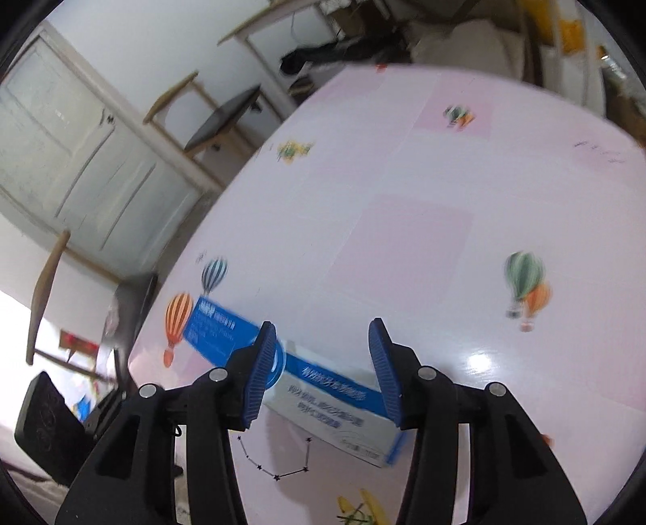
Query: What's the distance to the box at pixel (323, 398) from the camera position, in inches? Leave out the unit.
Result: 5
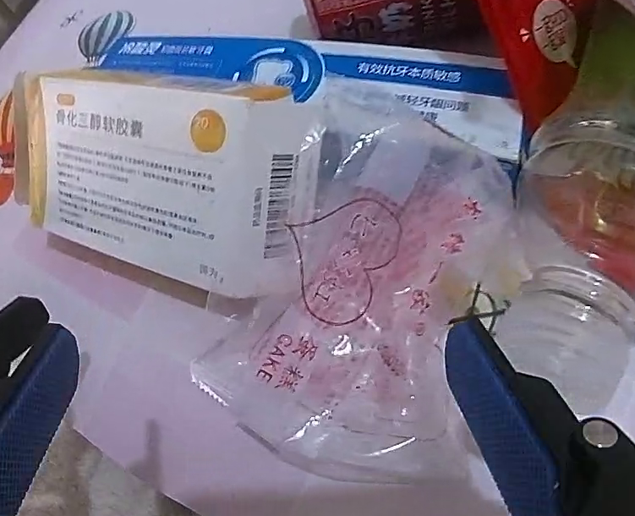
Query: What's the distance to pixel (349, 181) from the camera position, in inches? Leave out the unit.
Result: 6
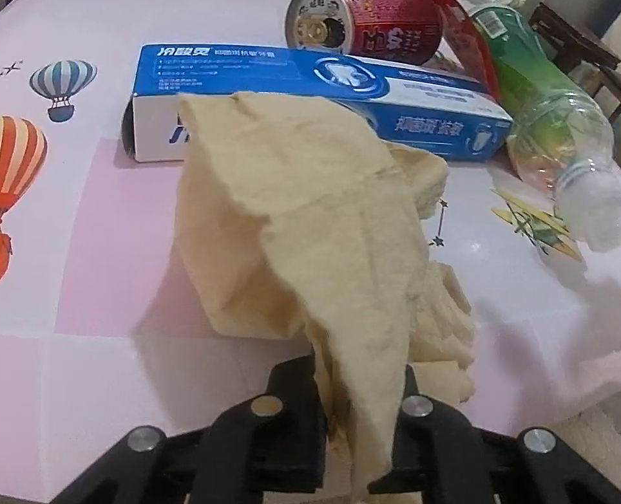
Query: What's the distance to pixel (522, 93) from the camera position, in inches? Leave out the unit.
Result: 8
